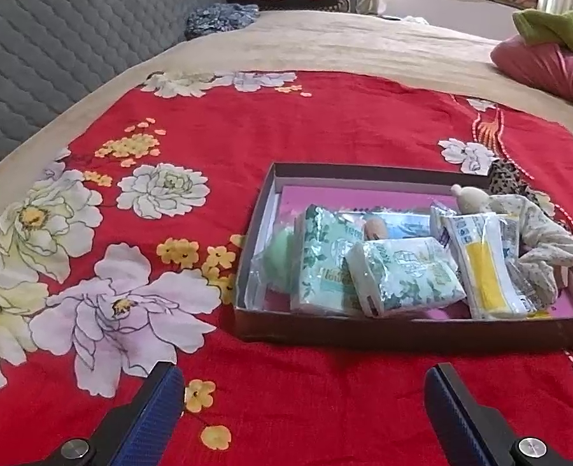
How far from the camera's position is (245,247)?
12.54 inches

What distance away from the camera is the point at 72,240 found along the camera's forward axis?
0.354 metres

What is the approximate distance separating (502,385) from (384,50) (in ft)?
3.385

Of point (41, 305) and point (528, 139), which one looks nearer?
point (41, 305)

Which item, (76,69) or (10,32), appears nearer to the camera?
(10,32)

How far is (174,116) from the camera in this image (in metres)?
0.583

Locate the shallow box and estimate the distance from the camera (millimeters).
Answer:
(410, 333), 256 millimeters

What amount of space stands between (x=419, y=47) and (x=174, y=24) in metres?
0.813

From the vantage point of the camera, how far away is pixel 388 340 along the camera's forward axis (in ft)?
0.860

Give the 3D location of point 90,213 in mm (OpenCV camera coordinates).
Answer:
(-207, -23, 380)

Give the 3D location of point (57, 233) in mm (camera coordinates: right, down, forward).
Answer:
(-235, -3, 355)

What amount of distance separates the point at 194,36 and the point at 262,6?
0.622m

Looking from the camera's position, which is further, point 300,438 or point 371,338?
point 371,338

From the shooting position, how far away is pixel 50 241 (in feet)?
1.139

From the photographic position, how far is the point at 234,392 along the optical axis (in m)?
0.242

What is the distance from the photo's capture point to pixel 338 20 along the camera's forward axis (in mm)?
1446

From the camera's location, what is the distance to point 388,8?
2455 millimetres

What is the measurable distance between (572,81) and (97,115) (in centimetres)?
115.3
